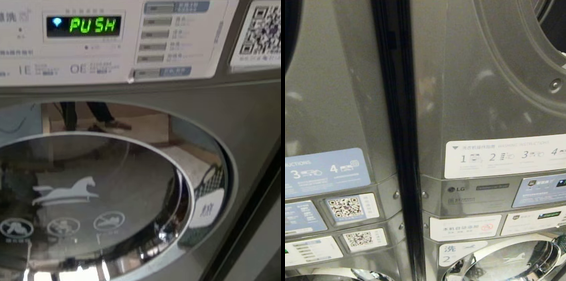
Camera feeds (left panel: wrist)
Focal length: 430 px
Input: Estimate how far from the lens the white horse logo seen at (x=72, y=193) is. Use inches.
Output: About 25.8 inches.
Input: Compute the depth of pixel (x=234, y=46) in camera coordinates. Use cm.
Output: About 47.6 centimetres.
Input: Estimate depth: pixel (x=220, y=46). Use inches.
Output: About 18.4 inches.
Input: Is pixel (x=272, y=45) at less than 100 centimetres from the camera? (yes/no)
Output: Yes.
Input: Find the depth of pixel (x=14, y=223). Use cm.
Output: About 68.5 centimetres.
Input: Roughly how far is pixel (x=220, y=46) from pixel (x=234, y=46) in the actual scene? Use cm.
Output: About 1.8 centimetres.
